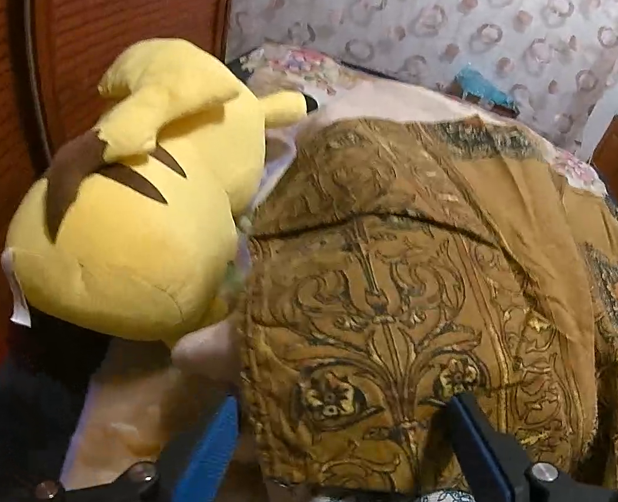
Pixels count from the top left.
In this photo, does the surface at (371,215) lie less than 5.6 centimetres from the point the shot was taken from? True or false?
False

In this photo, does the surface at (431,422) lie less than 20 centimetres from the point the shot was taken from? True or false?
True

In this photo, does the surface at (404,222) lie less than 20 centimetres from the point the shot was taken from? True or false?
True

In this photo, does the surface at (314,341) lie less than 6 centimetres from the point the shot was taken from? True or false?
False

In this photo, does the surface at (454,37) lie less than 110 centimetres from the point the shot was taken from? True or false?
False

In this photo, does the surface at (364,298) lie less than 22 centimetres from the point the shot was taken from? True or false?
True

